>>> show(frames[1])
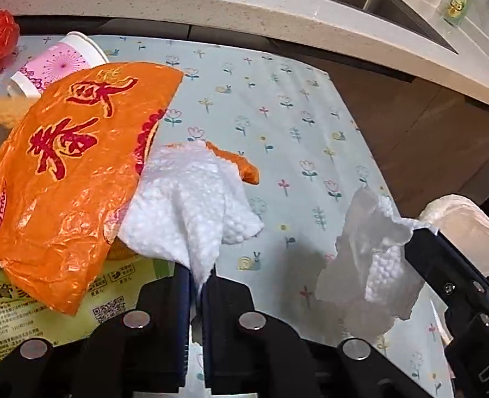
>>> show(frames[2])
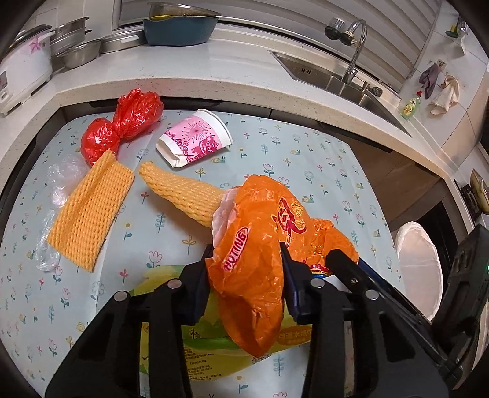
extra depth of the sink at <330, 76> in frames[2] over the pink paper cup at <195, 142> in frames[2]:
44.7 cm
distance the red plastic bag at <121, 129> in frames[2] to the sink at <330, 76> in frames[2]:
87.5 cm
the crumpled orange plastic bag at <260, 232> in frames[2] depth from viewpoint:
9.8 cm
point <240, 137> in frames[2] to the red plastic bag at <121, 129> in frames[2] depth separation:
8.0 cm
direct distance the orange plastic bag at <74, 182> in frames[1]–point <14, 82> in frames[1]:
20.9 cm
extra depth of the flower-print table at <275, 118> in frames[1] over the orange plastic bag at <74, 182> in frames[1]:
23.2 cm
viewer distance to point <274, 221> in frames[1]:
27.0 cm
